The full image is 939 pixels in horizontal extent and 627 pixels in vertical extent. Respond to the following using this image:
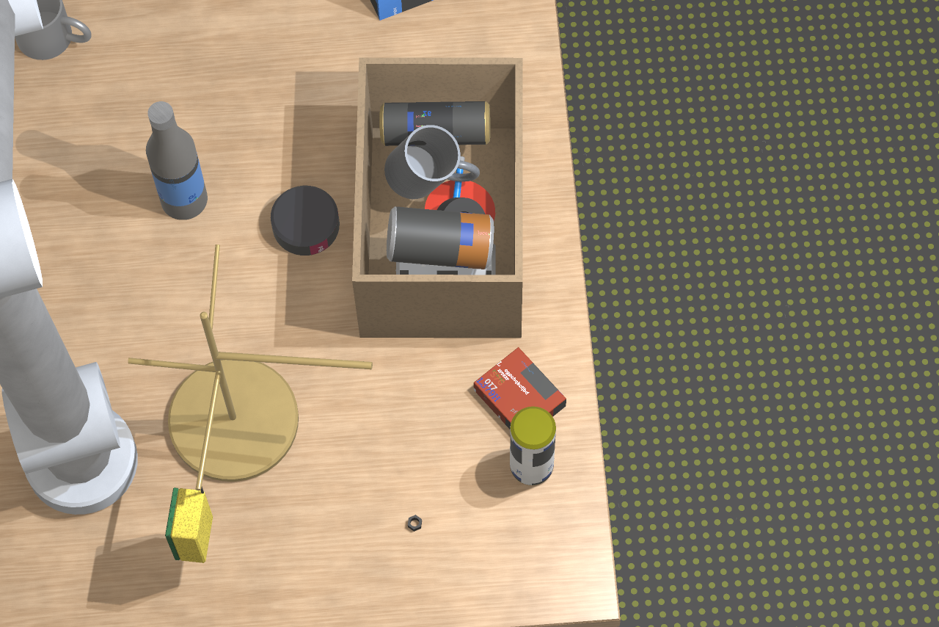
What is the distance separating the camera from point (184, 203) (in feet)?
9.759

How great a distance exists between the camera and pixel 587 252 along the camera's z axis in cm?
375.0

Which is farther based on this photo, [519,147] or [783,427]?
[783,427]

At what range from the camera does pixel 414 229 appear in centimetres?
281.4

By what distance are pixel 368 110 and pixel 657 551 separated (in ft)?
3.079

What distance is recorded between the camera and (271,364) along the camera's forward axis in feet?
9.632

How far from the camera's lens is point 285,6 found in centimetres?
313.9

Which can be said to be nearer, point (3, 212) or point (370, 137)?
point (3, 212)

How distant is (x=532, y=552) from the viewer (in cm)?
283.6

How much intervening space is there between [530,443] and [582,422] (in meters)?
0.167

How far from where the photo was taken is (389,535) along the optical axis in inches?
112.06

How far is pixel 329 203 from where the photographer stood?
9.790 ft

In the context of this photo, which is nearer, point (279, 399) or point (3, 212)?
point (3, 212)

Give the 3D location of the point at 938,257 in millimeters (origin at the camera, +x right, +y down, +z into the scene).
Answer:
(737, -88, 3740)

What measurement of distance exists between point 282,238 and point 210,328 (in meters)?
0.354

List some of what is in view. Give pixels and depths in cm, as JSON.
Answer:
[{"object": "sponge", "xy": [188, 525], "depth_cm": 270.3}, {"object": "can", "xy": [439, 238], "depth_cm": 281.7}]

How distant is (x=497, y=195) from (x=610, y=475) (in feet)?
2.378

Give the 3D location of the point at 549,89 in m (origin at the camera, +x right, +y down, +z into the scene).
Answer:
(0.103, -0.289, 3.084)
